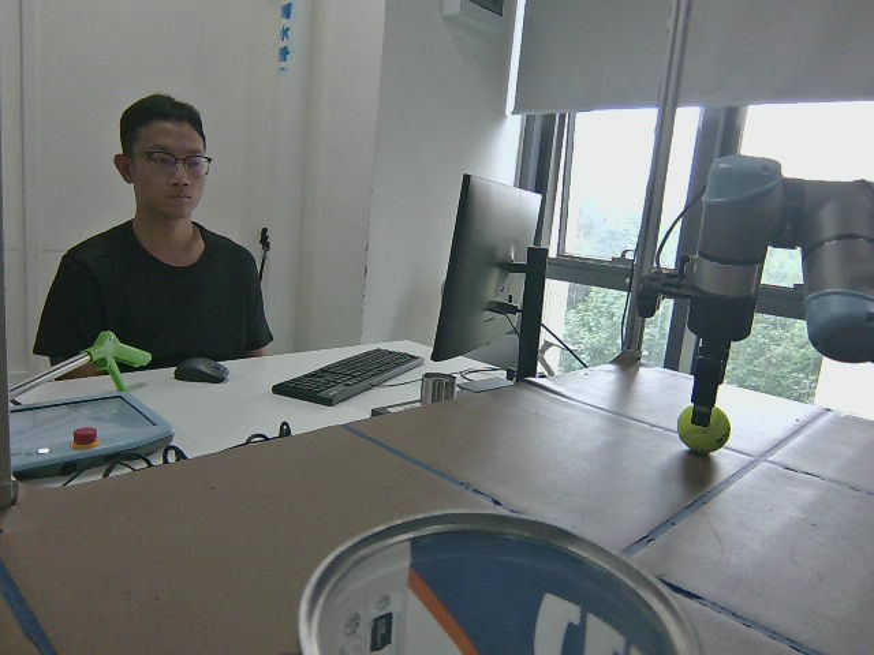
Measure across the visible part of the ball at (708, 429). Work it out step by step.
Actual size ≈ 6.4 cm
Edge pixels: (678, 429), (729, 429)
Size in the image = 729 − 678 = 51 px
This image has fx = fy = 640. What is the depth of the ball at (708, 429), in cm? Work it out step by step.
Distance from the camera = focal length × actual size / size in the image = 640 × 6.4 / 51 = 80.3 cm
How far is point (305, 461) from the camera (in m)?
0.71
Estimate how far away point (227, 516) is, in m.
0.57
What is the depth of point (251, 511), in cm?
58.9
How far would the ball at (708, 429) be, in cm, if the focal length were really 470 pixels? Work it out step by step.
Distance from the camera = focal length × actual size / size in the image = 470 × 6.4 / 51 = 59.0 cm
